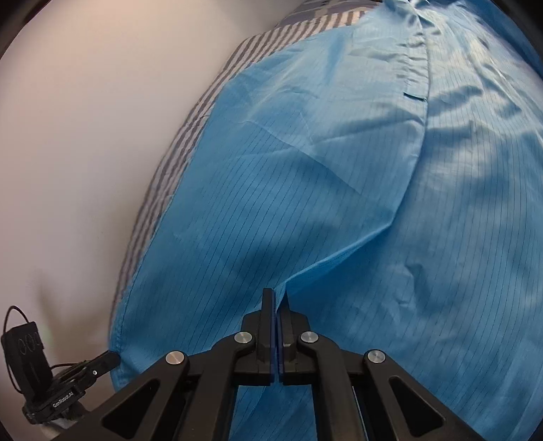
I'd like the distance from the camera to the surface at column 383, row 339. In meters, please. Answer in a sentence. Seen from the camera, the surface at column 383, row 339 lies at a depth of 0.094 m.
Is the surface at column 134, row 199 further back in the scene than the surface at column 263, row 368? Yes.
Could you estimate how far the surface at column 386, row 251 is from the camera, in meters? Answer in a sentence. The distance from the camera to the surface at column 386, row 251 is 0.111 m.
what is distance of the surface at column 284, row 241 to the camera
In meters, please. Answer in a sentence. The distance between the camera and the surface at column 284, row 241 comes out to 0.136 m.
By how much does the camera's distance to the surface at column 238, row 52 exceed its distance to the surface at column 376, row 333, in meters? Answer in a sentence. Taking the surface at column 376, row 333 as the reference, the surface at column 238, row 52 is farther away by 0.264 m.
